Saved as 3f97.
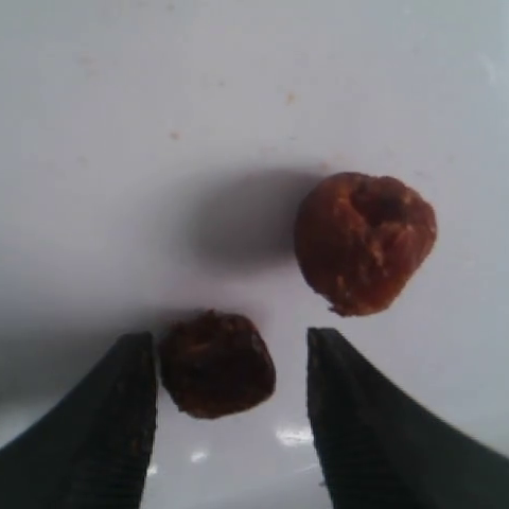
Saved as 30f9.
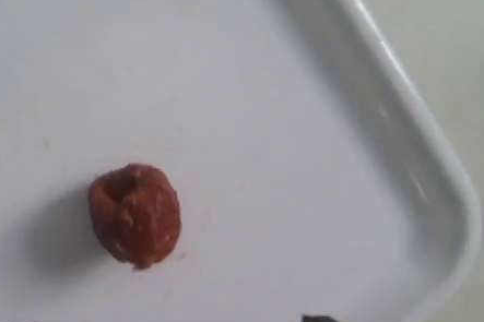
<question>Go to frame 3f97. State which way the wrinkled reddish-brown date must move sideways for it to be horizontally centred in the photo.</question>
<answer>left</answer>
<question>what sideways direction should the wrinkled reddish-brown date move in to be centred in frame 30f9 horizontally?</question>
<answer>right</answer>
